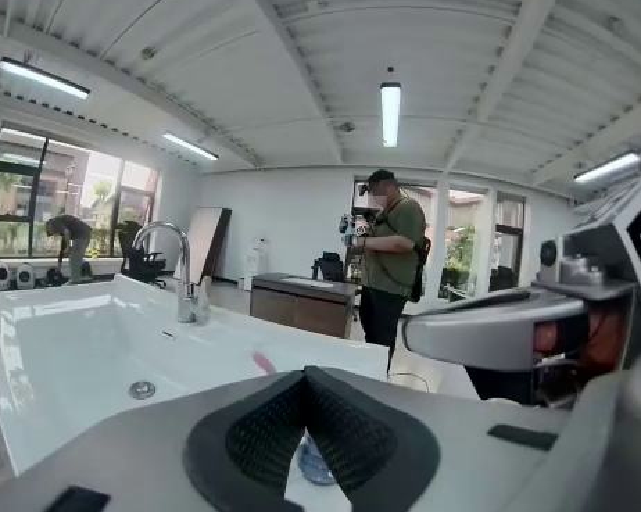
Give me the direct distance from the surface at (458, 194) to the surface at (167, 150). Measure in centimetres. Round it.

The surface at (458, 194) and the surface at (167, 150) sit about 561 cm from each other.

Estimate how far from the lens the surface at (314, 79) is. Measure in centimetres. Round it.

Looking through the camera, the surface at (314, 79) is about 178 cm away.

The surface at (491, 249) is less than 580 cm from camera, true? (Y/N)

Y

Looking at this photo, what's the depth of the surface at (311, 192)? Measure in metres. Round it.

The distance between the lens and the surface at (311, 192) is 3.84 m.

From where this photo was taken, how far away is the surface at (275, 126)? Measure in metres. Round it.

The estimated depth of the surface at (275, 126) from the camera is 2.73 m.

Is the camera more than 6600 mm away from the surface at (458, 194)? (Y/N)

N

